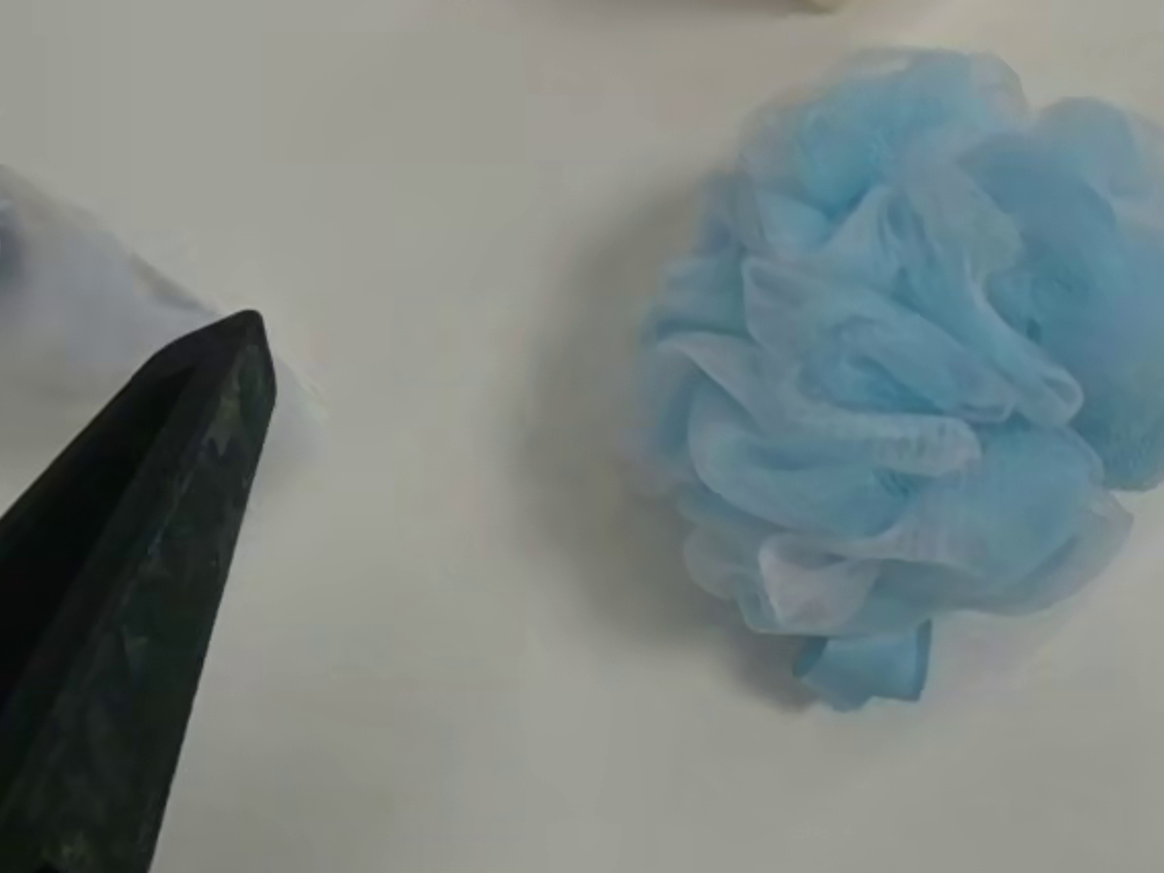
If the pouf were nudged toward the picture's centre line, which way would it travel, left or right?
Answer:
Left
Is a left pan the correct fix for the pouf being off-centre?
Answer:
No
